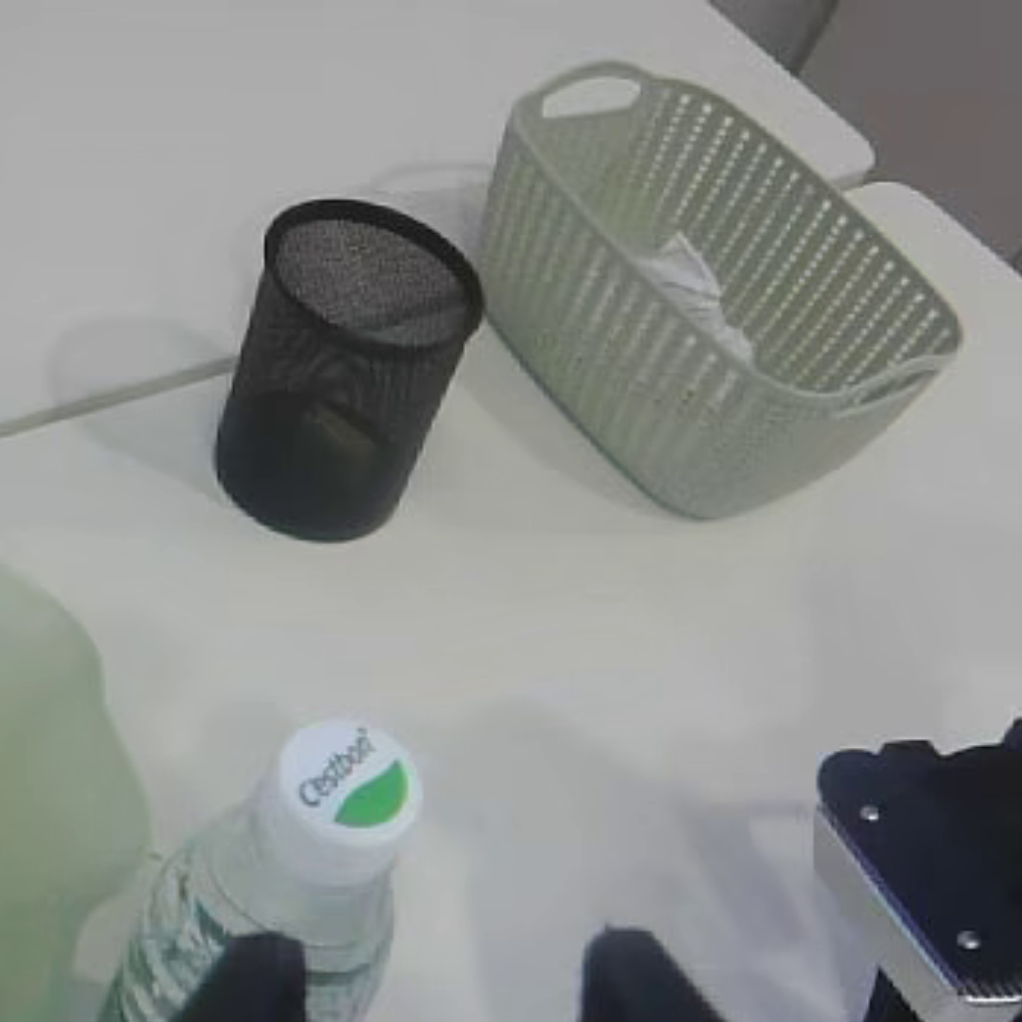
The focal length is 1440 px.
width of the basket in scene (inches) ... 8
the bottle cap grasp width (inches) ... 1
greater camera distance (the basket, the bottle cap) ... basket
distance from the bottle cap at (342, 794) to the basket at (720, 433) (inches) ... 15
